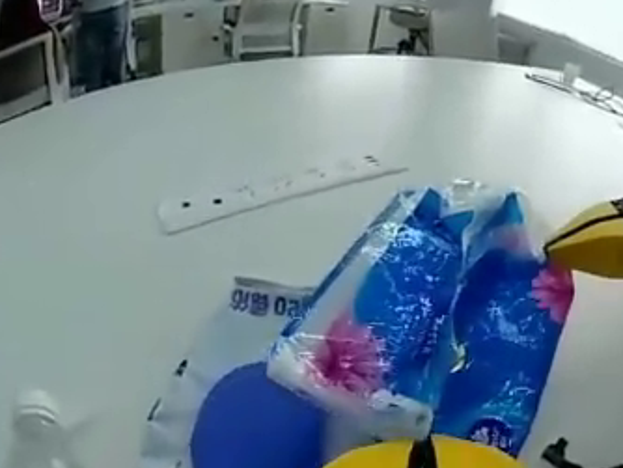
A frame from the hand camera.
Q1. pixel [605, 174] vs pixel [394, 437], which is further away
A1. I'd go with pixel [605, 174].

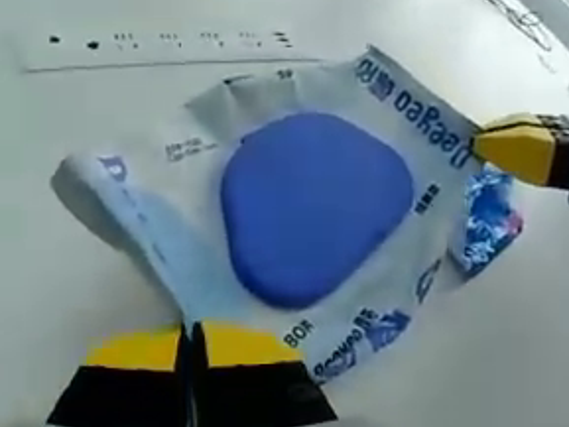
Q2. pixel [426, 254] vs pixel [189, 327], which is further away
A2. I'd go with pixel [426, 254].

